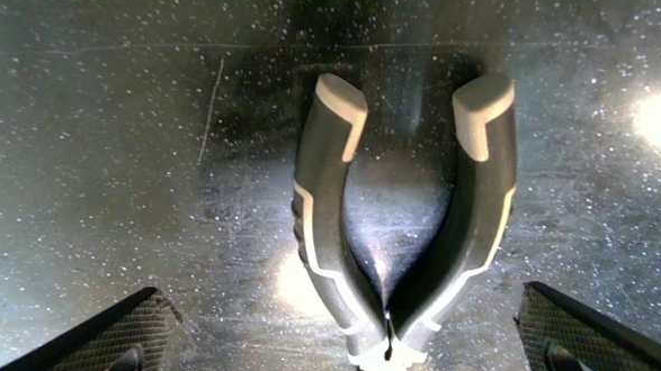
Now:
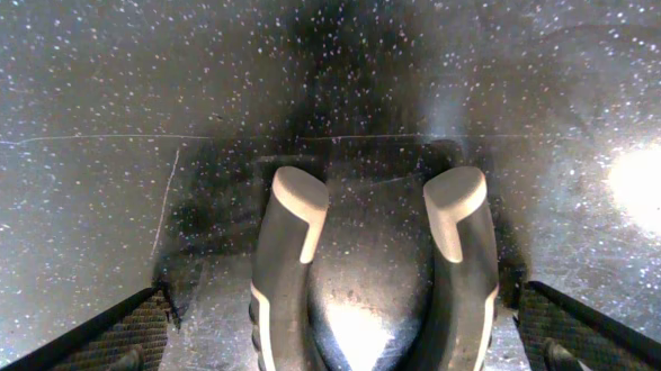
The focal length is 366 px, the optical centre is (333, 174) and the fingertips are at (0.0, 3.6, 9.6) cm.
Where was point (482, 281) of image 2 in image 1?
[503, 179]
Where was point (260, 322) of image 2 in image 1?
[304, 215]
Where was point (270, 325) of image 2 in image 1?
[313, 218]
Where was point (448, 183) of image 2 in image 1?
[478, 88]
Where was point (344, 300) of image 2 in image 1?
[373, 202]
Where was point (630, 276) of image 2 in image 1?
[633, 180]
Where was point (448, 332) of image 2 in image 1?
[468, 224]
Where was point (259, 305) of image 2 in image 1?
[303, 201]
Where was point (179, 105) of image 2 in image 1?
[223, 12]
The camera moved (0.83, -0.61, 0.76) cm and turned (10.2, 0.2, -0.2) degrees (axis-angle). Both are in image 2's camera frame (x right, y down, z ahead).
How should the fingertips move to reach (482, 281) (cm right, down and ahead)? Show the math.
Same point in image 1: (503, 179)
Lens distortion: small
With the camera's turn undone = (503, 179) rotated by (-10.2, -0.2, 0.2) degrees = (504, 246)
Parallax in y = 246 - 281 = -35 px
Pixels from centre = 246 - 174 = 72 px
Depth = (focal length * move down - pixels from centre * move ahead) / parallax = (366 * (-0.61) - 72 * 0.76) / (-35) = (-223.26 - 54.72) / (-35) = -277.98 / (-35) = 7.9 cm
Right of the camera = (x - centre x) * depth / focal length = (482 - 333) * 7.9 / 366 = 3.2 cm
Down from the camera = (y - centre y) * depth / focal length = (281 - 174) * 7.9 / 366 = 2.3 cm
From the fingertips = (right, down, depth) - fingertips = (3.2, 2.3, 7.9) - (0.0, 3.6, 9.6) = (3.2, -1.3, -1.7) cm
Between the fingers? no
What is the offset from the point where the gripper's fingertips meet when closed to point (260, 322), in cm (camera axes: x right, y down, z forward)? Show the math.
Same point in image 1: (304, 215)
Lens distortion: small
With the camera's turn undone = (304, 215) rotated by (-10.2, -0.2, 0.2) degrees = (301, 283)
Parallax in x = 301 - 260 = 41 px
Pixels from centre = 301 - 333 = -32 px
Depth = (focal length * move right - pixels from centre * move ahead) / parallax = (366 * 0.83 - (-32) * 0.76) / 41 = (303.78 - (-24.32)) / 41 = 328.1 / 41 = 8.0 cm
Right of the camera = (x - centre x) * depth / focal length = (260 - 333) * 8.0 / 366 = -1.6 cm
Down from the camera = (y - centre y) * depth / focal length = (322 - 174) * 8.0 / 366 = 3.2 cm
From the fingertips = (right, down, depth) - fingertips = (-1.6, 3.2, 8.0) - (0.0, 3.6, 9.6) = (-1.6, -0.4, -1.6) cm
Between the fingers? maybe
